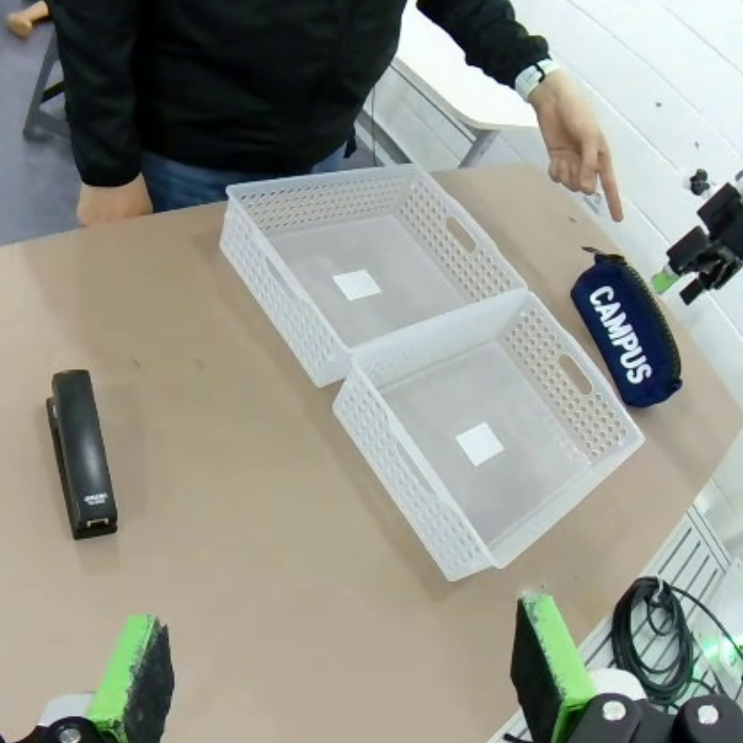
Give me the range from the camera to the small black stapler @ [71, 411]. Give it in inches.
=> Approximately 16.8 inches.
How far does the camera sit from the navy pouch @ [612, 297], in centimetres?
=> Approximately 76.2 centimetres.
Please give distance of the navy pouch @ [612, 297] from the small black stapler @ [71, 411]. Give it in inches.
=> Approximately 26.5 inches.
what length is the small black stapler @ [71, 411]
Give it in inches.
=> Approximately 4.7 inches.
